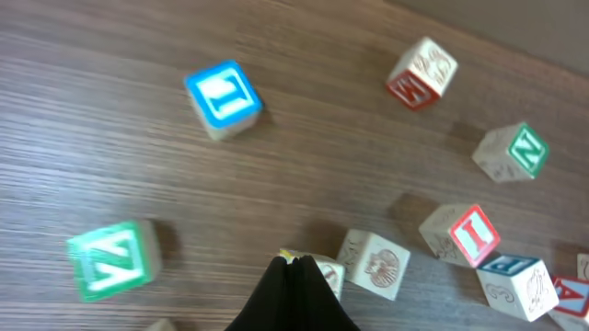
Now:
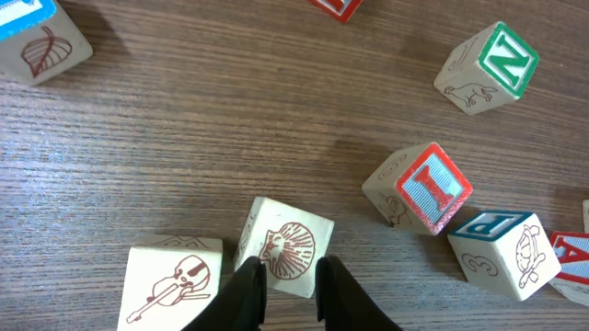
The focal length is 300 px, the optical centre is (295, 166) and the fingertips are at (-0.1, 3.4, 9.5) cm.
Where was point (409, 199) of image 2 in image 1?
[458, 241]
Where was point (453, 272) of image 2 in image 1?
[478, 297]
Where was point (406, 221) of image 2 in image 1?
[452, 256]
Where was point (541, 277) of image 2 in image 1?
[544, 306]
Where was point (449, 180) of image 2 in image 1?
[485, 231]
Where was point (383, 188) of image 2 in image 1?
[439, 232]
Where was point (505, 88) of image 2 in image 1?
[525, 170]
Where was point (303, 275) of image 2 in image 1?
[391, 285]
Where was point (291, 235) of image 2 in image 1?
[385, 258]
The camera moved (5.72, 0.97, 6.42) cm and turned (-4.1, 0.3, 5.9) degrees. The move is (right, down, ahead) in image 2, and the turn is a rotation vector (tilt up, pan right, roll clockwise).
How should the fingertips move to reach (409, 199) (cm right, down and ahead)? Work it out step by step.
In image 1: (458, 241)
Lens distortion: small
Without the rotation = (458, 241) rotated by (4.1, -0.3, -5.9) degrees = (459, 202)
Disparity in x = 459 - 409 = 50 px
Pixels from centre = 459 - 295 = 164 px
Depth = (focal length * move right - pixels from centre * move ahead) / disparity = (300 * 5.72 - 164 * 6.42) / 50 = (1716 - 1052.88) / 50 = 663.12 / 50 = 13.3 cm
Right of the camera = (x - centre x) * depth / focal length = (409 - 295) * 13.3 / 300 = 5.1 cm
Down from the camera = (y - centre y) * depth / focal length = (199 - 166) * 13.3 / 300 = 1.5 cm
From the fingertips = (right, down, depth) - fingertips = (5.1, 1.5, 13.3) - (-0.1, 3.4, 9.5) = (5.2, -1.9, 3.8) cm
Would closing now pinch that exact spot? no
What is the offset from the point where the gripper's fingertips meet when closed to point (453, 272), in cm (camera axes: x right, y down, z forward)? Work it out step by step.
In image 1: (478, 297)
Lens distortion: small, but the point shifts too little to triangulate reliably
Estimated depth ≈ 16.5 cm
Right of the camera = (x - centre x) * depth / focal length = (453 - 295) * 16.5 / 300 = 8.7 cm
Down from the camera = (y - centre y) * depth / focal length = (272 - 166) * 16.5 / 300 = 5.8 cm
From the fingertips = (right, down, depth) - fingertips = (8.7, 5.8, 16.5) - (-0.1, 3.4, 9.5) = (8.8, 2.4, 7.0) cm
Would closing now pinch that exact spot? no
